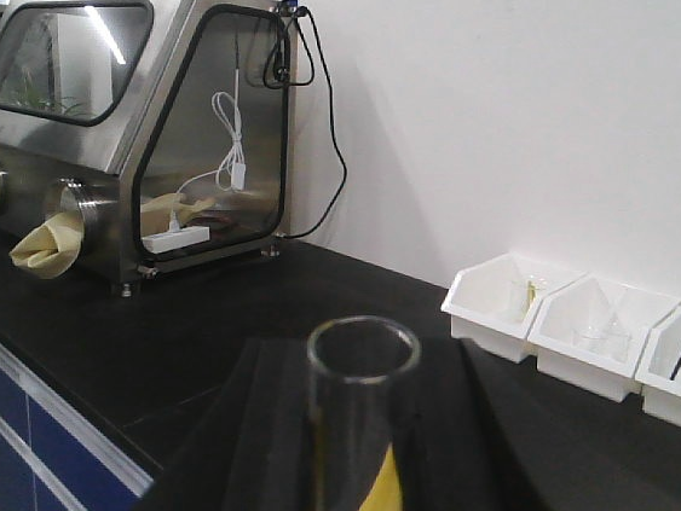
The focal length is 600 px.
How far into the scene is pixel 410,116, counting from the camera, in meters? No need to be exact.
1.29 meters from the camera.
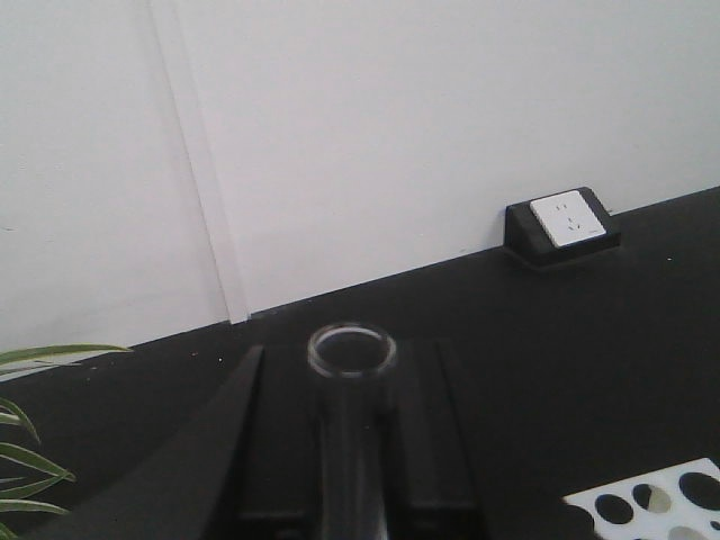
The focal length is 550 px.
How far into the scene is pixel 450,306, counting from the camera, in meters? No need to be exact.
0.76 meters from the camera.
